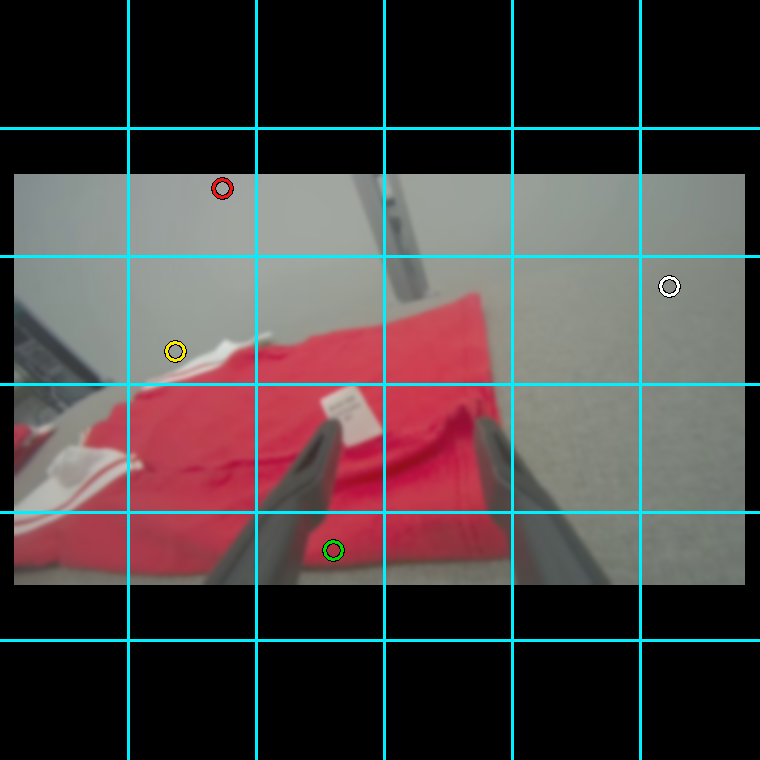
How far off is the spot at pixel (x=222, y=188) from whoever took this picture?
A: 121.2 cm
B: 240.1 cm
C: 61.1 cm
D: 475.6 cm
C: 61.1 cm
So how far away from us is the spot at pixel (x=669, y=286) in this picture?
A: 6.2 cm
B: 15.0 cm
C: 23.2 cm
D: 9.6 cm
C: 23.2 cm
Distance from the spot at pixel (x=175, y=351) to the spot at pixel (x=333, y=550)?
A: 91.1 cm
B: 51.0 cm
A: 91.1 cm
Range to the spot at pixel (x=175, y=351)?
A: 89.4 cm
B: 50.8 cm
A: 89.4 cm
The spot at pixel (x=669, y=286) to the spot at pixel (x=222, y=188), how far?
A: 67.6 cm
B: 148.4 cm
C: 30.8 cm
A: 67.6 cm
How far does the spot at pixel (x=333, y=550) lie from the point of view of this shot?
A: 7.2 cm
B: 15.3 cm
B: 15.3 cm
